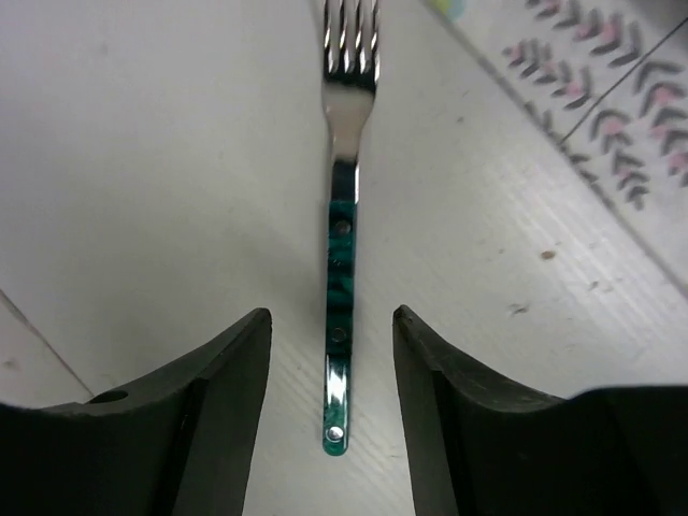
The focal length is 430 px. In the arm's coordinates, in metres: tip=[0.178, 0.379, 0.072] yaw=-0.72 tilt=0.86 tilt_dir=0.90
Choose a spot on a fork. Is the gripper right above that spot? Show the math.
Fork: at (349, 56)
Where the gripper would land: (339, 303)
Error right in the image ~ 0.005 m
Error up in the image ~ 0.108 m
Image right, in the arm's axes = (cos(yaw), sin(yaw)) = (cos(-0.72), sin(-0.72)) = (0.752, -0.659)
Image up, in the arm's axes = (-sin(yaw), cos(yaw)) = (0.659, 0.752)
Move = error right * image right + error up * image up = 0.005 * (0.752, -0.659) + 0.108 * (0.659, 0.752) = (0.075, 0.078) m
New position = tip + move = (0.178, 0.379) + (0.075, 0.078) = (0.253, 0.457) m
Length of the move = sqrt(0.075**2 + 0.078**2) = 0.108 m
Lined up (within 0.02 m)? 0.108 >= 0.02, so no
